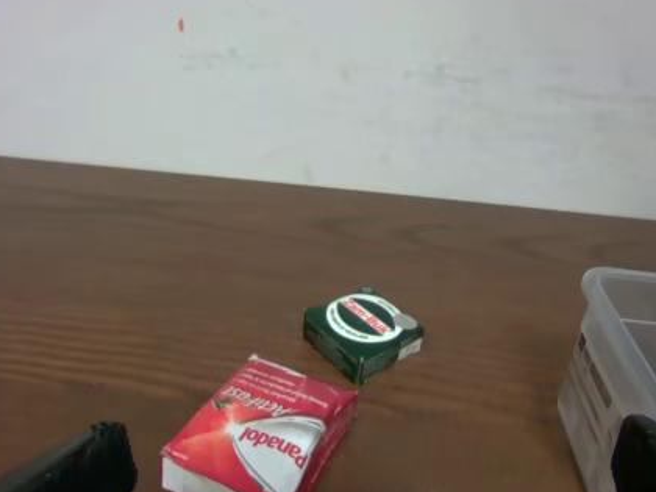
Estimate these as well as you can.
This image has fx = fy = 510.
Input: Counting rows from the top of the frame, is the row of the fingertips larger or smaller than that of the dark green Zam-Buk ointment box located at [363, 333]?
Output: The row number is larger for the fingertips.
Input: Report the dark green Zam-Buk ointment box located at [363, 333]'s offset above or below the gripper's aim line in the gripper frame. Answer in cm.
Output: Move 12.2 cm down.
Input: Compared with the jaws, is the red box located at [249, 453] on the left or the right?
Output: Left, judging by the image.
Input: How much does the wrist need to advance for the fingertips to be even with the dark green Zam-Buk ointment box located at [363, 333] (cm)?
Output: Approximately 22.1 cm.
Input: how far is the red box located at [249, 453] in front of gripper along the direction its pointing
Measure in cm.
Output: About 11.0 cm, forward only.
